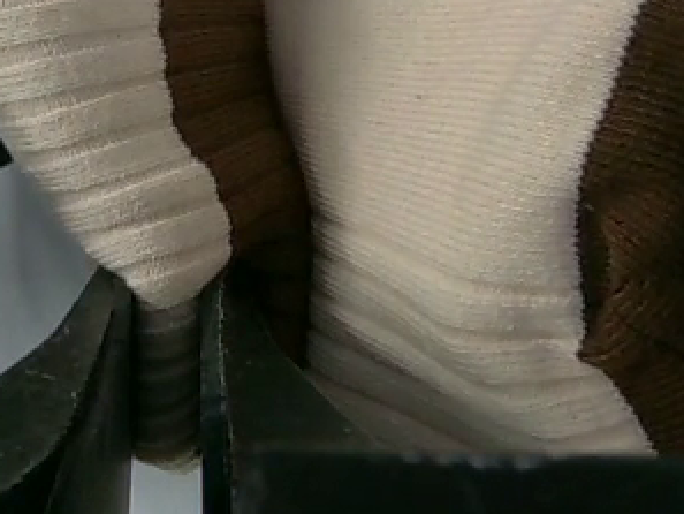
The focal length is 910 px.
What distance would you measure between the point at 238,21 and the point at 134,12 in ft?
0.064

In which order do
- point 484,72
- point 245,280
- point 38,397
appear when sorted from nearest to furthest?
point 38,397
point 484,72
point 245,280

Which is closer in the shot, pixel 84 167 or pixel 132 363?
pixel 132 363

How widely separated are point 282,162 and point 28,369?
0.056 m

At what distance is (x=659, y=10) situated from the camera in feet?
0.301

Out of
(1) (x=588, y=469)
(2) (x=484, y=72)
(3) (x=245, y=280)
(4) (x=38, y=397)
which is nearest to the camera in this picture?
(1) (x=588, y=469)

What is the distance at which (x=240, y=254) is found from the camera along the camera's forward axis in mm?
132

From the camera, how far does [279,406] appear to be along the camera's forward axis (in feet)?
0.286

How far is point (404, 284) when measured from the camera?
120 millimetres

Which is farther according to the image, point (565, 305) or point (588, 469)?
point (565, 305)

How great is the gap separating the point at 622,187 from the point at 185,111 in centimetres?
6.1

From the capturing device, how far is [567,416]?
11.0 cm

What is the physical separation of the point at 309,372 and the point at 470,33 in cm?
5.8

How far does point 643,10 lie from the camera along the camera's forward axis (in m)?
0.092

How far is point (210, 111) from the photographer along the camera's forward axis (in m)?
0.132

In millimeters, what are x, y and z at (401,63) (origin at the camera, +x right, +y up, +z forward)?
(8, 26, 122)

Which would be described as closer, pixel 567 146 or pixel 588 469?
pixel 588 469

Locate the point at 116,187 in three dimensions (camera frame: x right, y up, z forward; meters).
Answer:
(-0.031, 0.009, 0.120)

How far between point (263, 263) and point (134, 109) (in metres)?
0.030

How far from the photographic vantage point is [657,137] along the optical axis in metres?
0.095

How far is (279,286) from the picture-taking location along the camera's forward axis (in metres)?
0.138

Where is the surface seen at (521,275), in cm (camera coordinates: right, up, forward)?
(2.0, -0.2, 10.6)
